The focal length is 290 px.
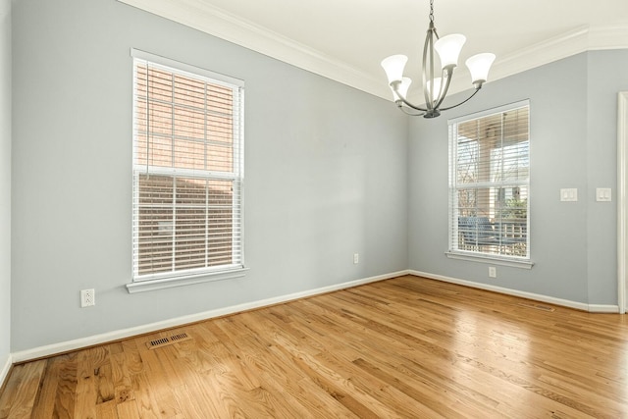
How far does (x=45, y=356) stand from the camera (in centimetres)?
197

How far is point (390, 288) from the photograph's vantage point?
3.74 metres

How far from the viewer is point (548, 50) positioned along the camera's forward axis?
3.13 metres

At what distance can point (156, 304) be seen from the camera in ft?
7.88

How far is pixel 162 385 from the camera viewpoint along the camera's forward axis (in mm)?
1684

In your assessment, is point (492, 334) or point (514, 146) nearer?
point (492, 334)

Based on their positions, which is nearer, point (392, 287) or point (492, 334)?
point (492, 334)

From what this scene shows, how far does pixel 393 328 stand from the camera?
98.1 inches

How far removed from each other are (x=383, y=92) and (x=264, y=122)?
2.01m

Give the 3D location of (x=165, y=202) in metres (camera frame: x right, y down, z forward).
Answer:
(-1.23, -0.06, 2.45)

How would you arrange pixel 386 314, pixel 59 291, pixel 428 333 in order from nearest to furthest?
pixel 59 291 < pixel 428 333 < pixel 386 314

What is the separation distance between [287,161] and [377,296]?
1.84 m

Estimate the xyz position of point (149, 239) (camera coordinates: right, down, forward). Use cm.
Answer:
(-132, 24, 237)

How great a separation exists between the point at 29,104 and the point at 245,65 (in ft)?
5.52

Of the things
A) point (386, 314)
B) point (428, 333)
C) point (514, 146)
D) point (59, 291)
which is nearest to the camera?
point (59, 291)

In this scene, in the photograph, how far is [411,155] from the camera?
4523mm

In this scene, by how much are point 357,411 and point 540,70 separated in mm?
3823

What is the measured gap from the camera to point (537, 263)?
3271 millimetres

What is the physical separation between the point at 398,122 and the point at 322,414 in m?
3.98

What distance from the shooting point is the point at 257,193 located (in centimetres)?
295

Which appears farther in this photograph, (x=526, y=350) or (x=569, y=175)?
(x=569, y=175)

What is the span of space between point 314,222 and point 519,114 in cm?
269

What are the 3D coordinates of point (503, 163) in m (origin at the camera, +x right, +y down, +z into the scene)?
(2.29, -0.56, 3.55)
